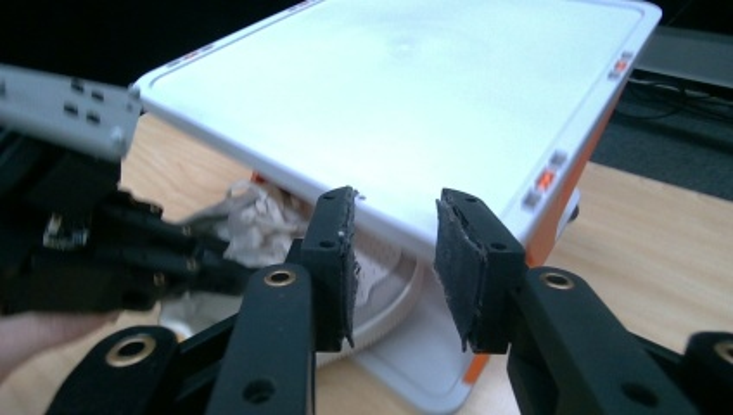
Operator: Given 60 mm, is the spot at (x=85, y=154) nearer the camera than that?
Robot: no
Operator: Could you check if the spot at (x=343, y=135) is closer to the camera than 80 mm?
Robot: no
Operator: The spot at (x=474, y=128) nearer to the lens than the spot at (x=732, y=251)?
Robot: yes
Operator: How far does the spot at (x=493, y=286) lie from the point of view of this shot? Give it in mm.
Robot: 72 mm from the camera.
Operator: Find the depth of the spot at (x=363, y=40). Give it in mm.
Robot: The depth is 251 mm.
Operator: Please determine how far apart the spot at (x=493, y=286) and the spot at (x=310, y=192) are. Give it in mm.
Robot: Estimated: 98 mm.
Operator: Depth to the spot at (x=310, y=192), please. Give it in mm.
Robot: Roughly 155 mm.
